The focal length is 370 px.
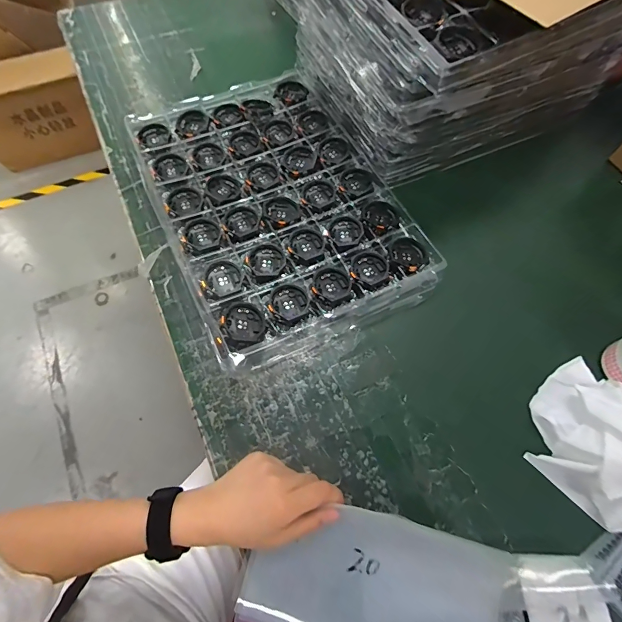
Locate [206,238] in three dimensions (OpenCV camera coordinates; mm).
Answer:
(-138, -96, 493)

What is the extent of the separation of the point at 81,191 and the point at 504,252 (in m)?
1.53

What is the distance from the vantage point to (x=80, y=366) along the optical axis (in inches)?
47.32

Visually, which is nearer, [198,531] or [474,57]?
[198,531]

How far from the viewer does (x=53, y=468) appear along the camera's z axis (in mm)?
1062

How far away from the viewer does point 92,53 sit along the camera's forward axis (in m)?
0.68

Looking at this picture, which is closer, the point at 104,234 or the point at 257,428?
the point at 257,428

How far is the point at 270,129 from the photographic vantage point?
583mm

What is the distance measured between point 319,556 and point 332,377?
18.0cm

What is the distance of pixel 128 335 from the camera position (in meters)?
1.24

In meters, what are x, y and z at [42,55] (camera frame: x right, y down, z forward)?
(-0.903, -0.861, 1.261)

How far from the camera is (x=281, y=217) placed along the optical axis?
1.679 ft

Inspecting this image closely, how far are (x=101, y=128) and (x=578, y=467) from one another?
0.80m

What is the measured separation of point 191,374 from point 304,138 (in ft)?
1.28

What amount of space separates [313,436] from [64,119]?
5.359 ft

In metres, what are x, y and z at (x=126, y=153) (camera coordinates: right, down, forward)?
(-0.289, -0.247, 0.587)

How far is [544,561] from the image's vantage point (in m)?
0.36

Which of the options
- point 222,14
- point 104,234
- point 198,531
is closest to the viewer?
point 198,531

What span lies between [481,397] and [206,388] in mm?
348

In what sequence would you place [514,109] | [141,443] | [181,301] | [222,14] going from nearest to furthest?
[181,301]
[514,109]
[222,14]
[141,443]

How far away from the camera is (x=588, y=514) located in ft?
1.26

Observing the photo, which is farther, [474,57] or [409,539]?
[474,57]

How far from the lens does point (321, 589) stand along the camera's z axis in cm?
35.3
